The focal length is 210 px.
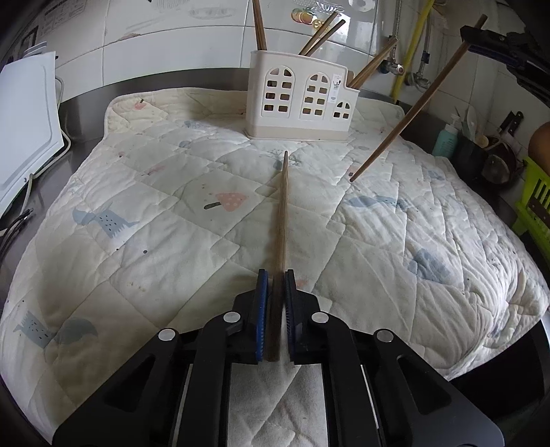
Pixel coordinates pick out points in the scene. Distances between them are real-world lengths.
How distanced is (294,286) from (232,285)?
40 millimetres

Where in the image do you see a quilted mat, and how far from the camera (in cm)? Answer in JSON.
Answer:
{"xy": [144, 192], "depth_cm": 17.7}

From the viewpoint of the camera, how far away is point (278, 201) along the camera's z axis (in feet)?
0.625

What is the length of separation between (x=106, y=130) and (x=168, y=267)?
1.370 feet

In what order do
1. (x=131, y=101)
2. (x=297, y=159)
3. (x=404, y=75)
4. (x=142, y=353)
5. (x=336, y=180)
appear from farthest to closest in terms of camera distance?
(x=404, y=75)
(x=131, y=101)
(x=297, y=159)
(x=336, y=180)
(x=142, y=353)

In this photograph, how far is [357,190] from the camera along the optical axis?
0.747 ft

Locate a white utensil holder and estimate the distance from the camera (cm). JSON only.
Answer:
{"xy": [302, 99], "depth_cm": 28.7}

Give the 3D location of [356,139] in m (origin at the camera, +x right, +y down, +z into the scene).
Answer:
(0.165, -0.174, 0.397)

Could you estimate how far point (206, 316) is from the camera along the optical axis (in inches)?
4.07

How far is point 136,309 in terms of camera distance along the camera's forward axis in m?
0.096

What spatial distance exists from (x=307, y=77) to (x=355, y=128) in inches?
10.54

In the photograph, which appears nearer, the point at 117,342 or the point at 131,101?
the point at 117,342

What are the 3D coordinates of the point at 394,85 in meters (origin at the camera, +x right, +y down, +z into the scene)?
(0.355, -0.414, 0.470)

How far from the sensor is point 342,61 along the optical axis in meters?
0.405

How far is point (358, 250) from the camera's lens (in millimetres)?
157

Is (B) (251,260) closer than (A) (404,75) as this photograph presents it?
Yes

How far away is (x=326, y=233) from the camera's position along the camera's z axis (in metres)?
0.168

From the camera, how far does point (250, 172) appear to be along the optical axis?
0.739ft

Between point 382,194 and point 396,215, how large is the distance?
0.039 meters

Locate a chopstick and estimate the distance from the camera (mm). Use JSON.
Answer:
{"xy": [282, 206], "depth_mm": 181}
